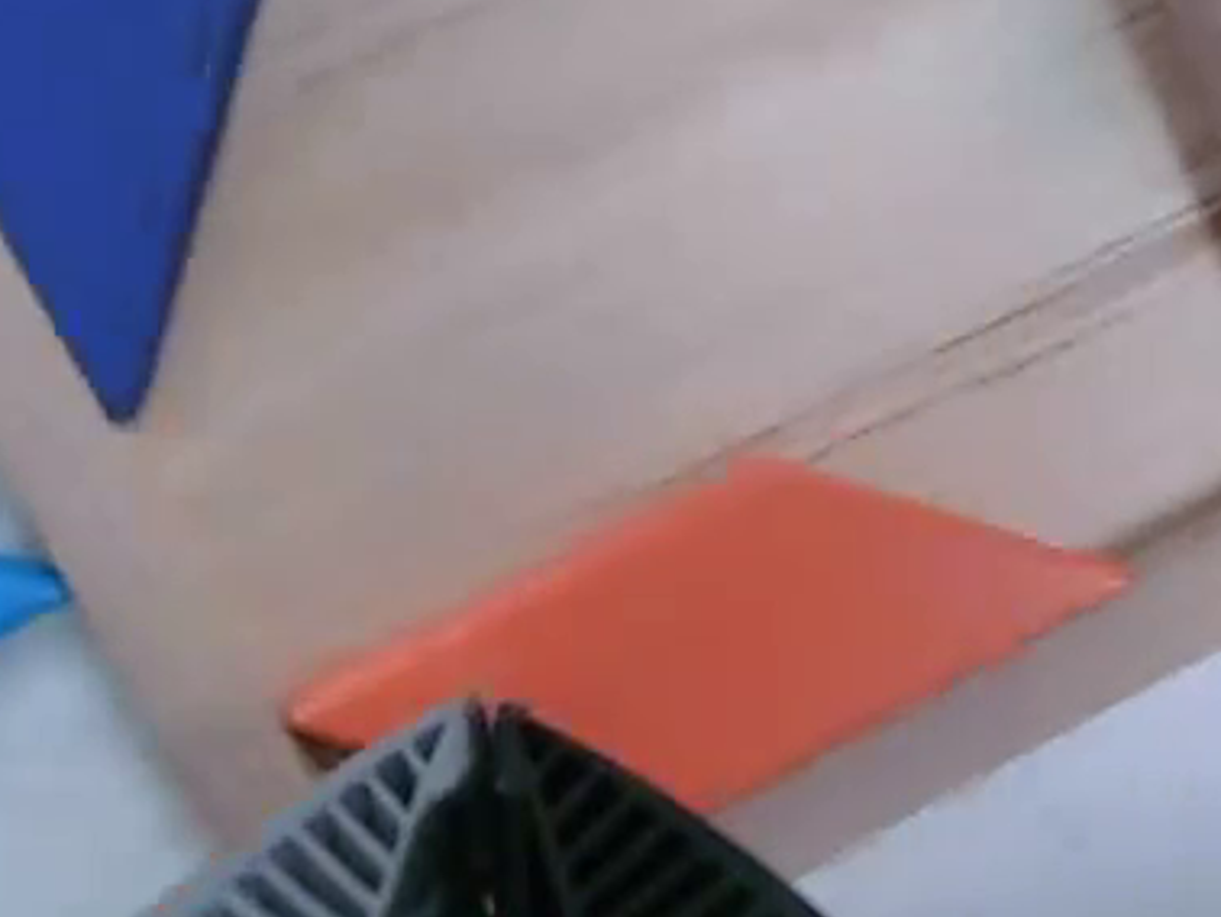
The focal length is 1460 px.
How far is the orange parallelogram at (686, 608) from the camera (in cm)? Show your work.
Actual size ≈ 2.7 cm
Opposite edges: (636, 513), (777, 782)
Apparent size = √((777 - 636)² + (782 - 513)²) = 304 px
Depth = focal length · actual size / apparent size = 1460 · 2.7 / 304 = 13.0 cm
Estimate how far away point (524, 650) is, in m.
0.128
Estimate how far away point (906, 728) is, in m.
0.130
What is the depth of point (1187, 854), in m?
0.139
